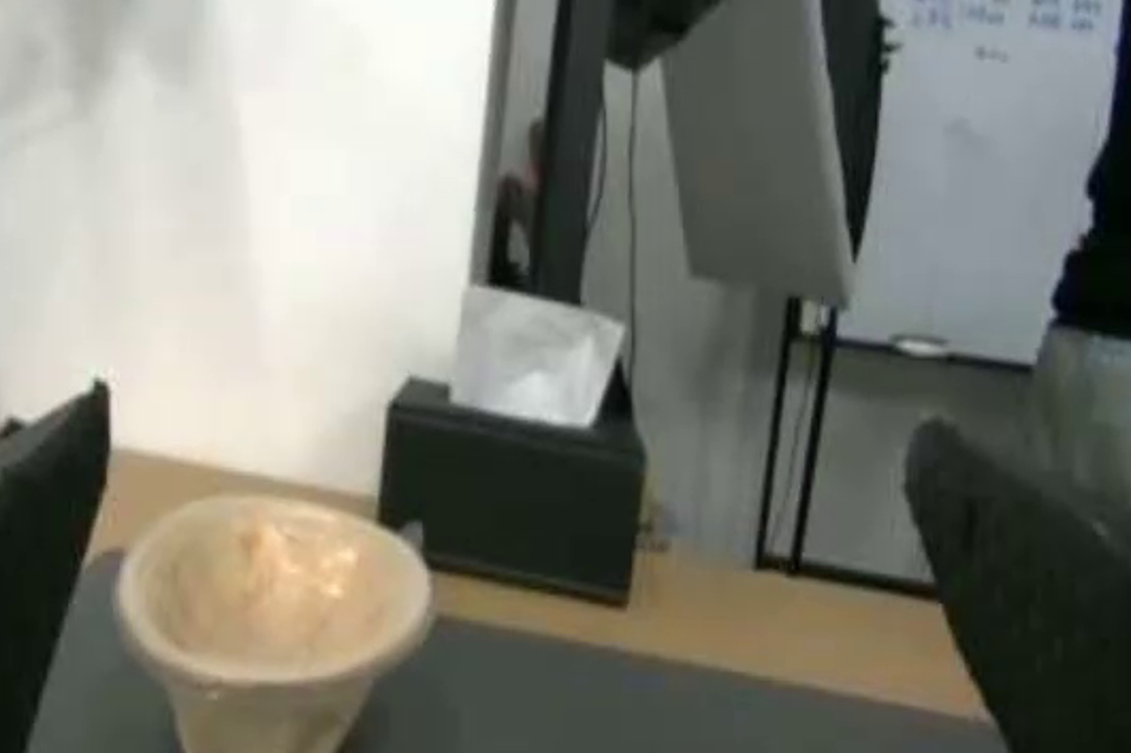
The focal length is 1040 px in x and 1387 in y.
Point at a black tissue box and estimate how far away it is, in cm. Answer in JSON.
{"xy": [530, 506], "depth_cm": 77.8}
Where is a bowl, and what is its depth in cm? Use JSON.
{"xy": [267, 613], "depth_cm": 57.5}
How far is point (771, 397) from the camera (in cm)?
292.0
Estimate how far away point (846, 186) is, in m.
1.838
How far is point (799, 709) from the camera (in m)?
0.653
